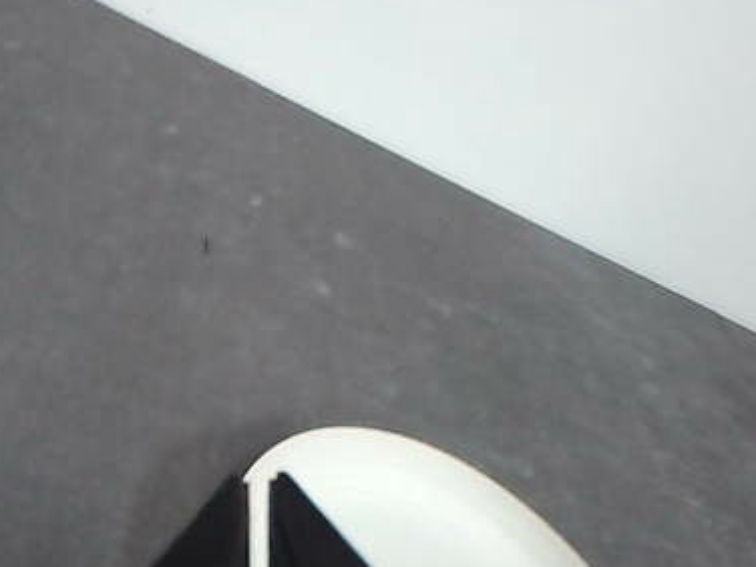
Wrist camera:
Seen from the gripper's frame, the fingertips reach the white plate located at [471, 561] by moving four inches to the right, seven inches down and nine inches forward.
